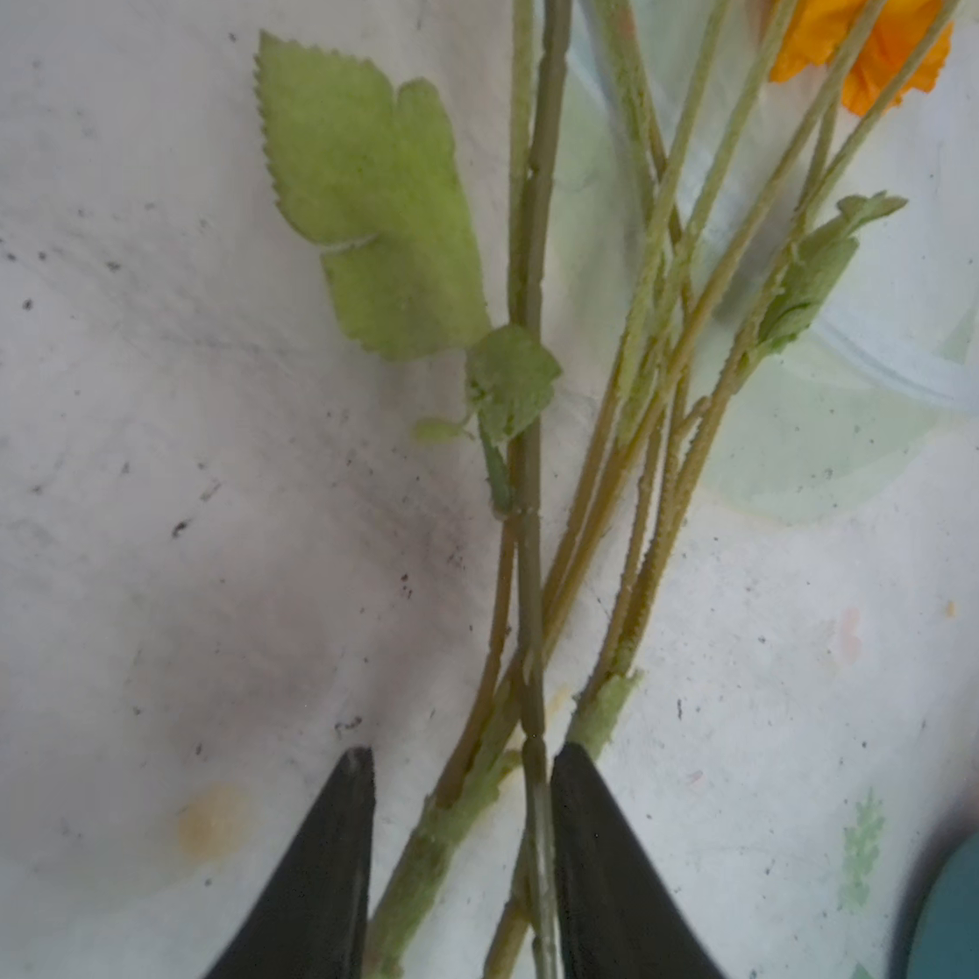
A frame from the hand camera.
Query: Looking at this photo, which side of the serrated green leaf at <361, 166> holds the flower at <911, 12>, right or left?
Result: Right.
Query: If the serrated green leaf at <361, 166> shifted slightly right in the frame, would the horizontal distance between the serrated green leaf at <361, 166> and the flower at <911, 12> shrink?
Result: Yes.
Query: With y pointing up, when moving the mouse from the serrated green leaf at <361, 166> to the flower at <911, 12>, is the vertical offset negative or positive?
Result: Positive.
Query: Would the flower at <911, 12> lead if the flower at <911, 12> and the serrated green leaf at <361, 166> got reeled in toward the camera together?
Result: No.
